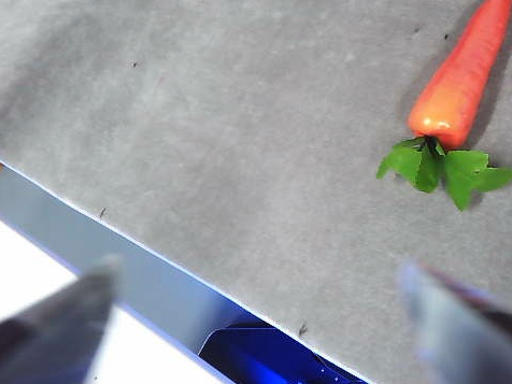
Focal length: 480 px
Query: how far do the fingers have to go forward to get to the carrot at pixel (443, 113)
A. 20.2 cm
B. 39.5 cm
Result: A.
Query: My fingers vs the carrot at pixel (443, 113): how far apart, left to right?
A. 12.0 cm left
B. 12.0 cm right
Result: B.
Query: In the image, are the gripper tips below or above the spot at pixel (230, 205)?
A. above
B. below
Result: B.
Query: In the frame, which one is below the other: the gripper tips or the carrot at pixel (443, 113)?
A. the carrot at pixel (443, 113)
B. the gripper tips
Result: B.
